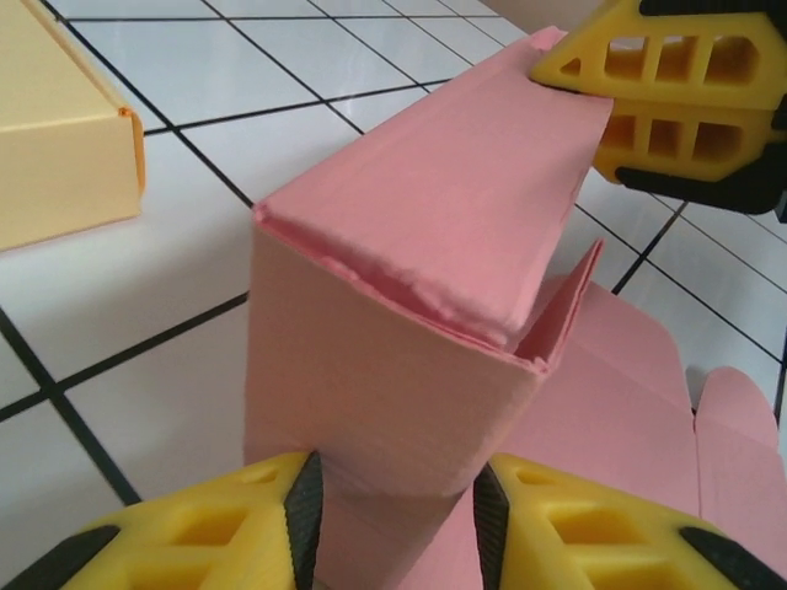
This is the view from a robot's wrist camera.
the finished yellow box located at (71, 156) sideways correction = 10.3 centimeters left
the finished yellow box located at (71, 156) offset from the jaw tips along pointing direction = 8.6 centimeters
